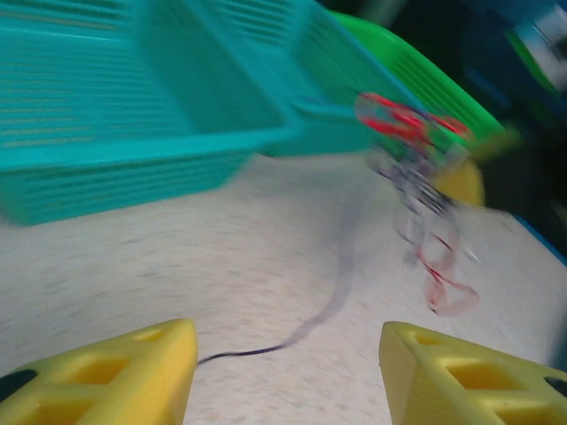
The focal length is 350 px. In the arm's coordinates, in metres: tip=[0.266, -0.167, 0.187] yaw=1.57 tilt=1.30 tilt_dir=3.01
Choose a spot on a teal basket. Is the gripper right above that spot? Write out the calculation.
Teal basket: pixel (130, 106)
Where the gripper would land: below the image
Error right in the image: about -0.125 m
Error up in the image: about 0.318 m
Image right, in the arm's axes = (cos(yaw), sin(yaw)) = (cos(1.57), sin(1.57)) = (0.001, 1.000)
Image up, in the arm's axes = (-sin(yaw), cos(yaw)) = (-1.000, 0.001)
Move = error right * image right + error up * image up = -0.125 * (0.001, 1.000) + 0.318 * (-1.000, 0.001) = (-0.318, -0.125) m
New position = tip + move = (0.266, -0.167) + (-0.318, -0.125) = (-0.052, -0.292) m
Distance to move = sqrt((-0.318)^2 + (-0.125)^2) = 0.342 m
Lined up (within 0.02 m)? 0.342 >= 0.02, so no
